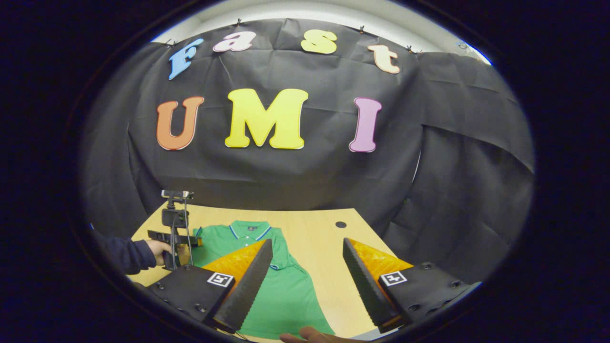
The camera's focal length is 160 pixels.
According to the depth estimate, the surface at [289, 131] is 63 cm from the camera.
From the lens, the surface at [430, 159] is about 67 cm away.
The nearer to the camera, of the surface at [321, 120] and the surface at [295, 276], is the surface at [295, 276].
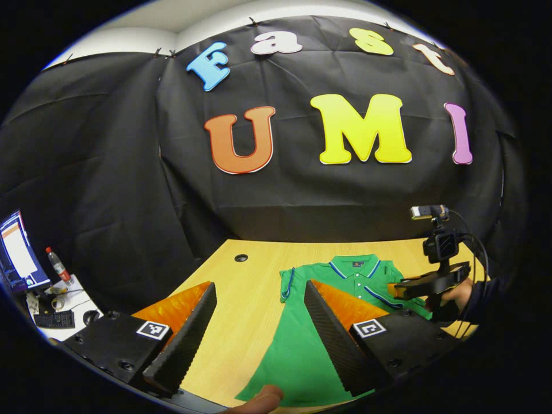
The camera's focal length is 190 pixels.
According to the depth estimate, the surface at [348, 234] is 67 cm from the camera.
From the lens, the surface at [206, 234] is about 82 cm away.
